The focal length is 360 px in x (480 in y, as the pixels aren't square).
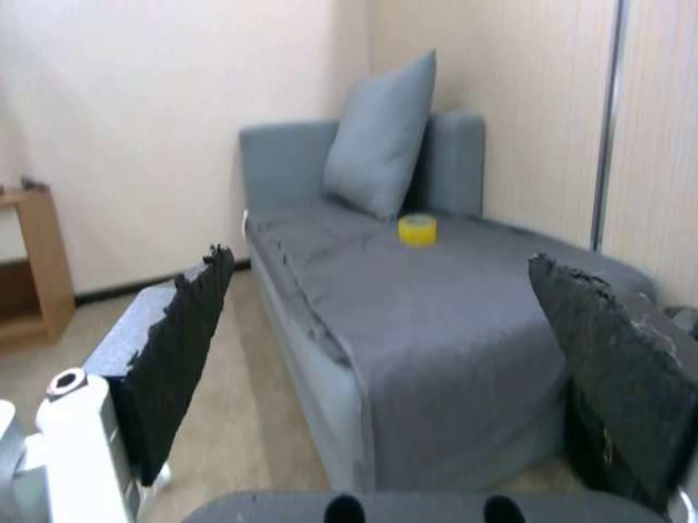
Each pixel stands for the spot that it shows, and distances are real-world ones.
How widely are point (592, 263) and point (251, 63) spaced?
161.8 centimetres

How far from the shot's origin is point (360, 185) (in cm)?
139.2

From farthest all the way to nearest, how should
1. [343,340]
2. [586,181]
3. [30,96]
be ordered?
1. [30,96]
2. [586,181]
3. [343,340]

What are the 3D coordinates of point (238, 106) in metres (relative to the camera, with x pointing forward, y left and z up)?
(1.798, 0.567, 0.598)

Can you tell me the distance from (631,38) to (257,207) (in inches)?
57.91

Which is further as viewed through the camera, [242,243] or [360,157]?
[242,243]

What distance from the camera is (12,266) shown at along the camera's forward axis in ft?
4.70

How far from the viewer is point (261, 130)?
5.678 ft

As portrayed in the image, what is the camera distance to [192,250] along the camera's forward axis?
6.009 ft

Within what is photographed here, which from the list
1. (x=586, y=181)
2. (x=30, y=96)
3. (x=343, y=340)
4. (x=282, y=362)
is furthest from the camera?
(x=30, y=96)

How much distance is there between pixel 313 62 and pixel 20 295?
60.66 inches

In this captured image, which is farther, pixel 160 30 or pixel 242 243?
pixel 242 243

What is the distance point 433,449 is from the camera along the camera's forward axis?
0.59 meters

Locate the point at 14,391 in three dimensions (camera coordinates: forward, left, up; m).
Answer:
(1.152, 1.095, -0.316)

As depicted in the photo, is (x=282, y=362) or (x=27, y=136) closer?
(x=282, y=362)

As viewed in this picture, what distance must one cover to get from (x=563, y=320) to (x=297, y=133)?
5.815ft

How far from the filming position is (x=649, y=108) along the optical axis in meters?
0.80

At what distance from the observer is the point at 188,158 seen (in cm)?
175.3

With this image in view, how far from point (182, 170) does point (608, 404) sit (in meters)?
1.93

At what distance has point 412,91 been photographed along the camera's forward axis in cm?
128.3

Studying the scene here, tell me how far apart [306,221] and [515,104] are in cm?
77.2

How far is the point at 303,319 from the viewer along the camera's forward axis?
0.74 meters

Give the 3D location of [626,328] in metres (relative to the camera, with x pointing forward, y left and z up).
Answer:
(0.079, -0.062, -0.011)
